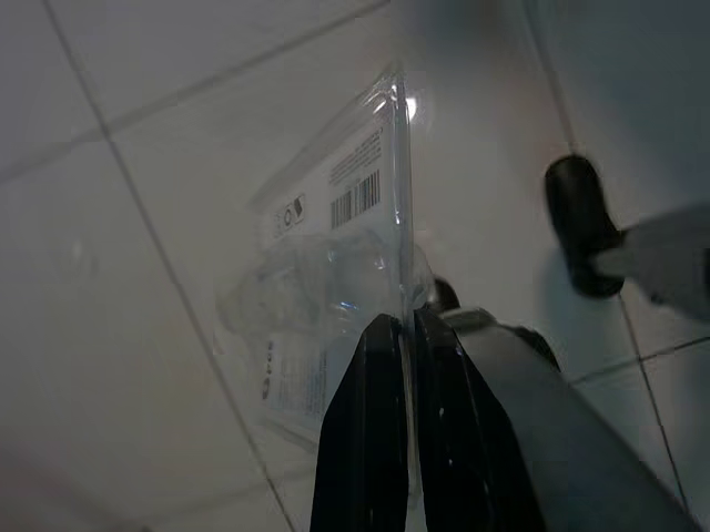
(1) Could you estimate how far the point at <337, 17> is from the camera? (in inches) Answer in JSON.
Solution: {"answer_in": 23.0}
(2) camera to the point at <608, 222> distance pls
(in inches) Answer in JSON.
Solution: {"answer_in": 22.5}
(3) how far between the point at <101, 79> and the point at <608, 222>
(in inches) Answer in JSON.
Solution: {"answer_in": 27.3}
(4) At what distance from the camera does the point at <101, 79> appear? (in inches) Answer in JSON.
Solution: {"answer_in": 23.9}
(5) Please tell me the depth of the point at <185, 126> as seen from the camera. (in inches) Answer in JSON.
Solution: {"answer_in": 24.1}
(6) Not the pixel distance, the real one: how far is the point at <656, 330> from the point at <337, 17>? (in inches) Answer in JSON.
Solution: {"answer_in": 24.3}
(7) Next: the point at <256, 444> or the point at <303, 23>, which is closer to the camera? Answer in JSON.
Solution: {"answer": "point at <303, 23>"}
